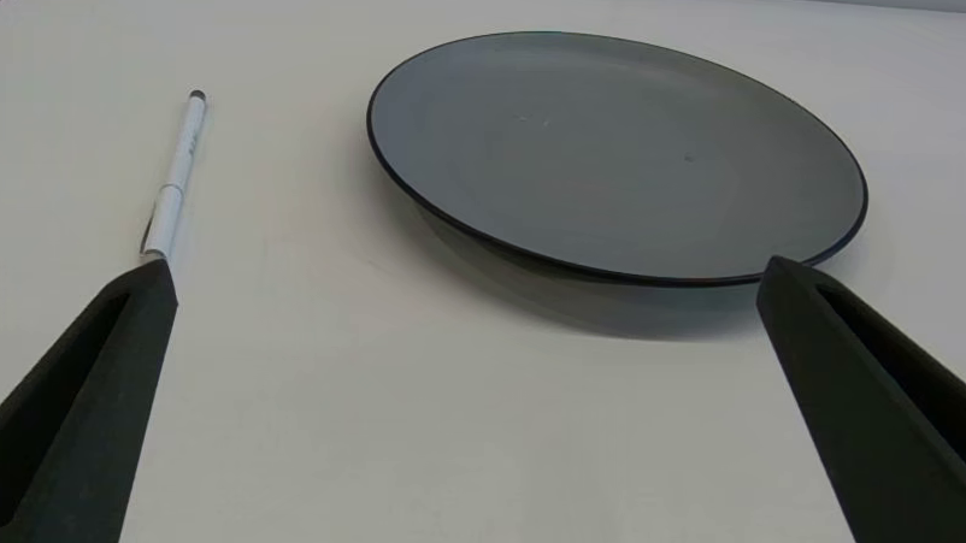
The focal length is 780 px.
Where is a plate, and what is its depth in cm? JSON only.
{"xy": [614, 153], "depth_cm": 37.7}
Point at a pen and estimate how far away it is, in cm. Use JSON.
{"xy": [176, 173], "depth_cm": 34.5}
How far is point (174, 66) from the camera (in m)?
0.44
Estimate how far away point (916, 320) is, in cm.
30.9
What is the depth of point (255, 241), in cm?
32.0
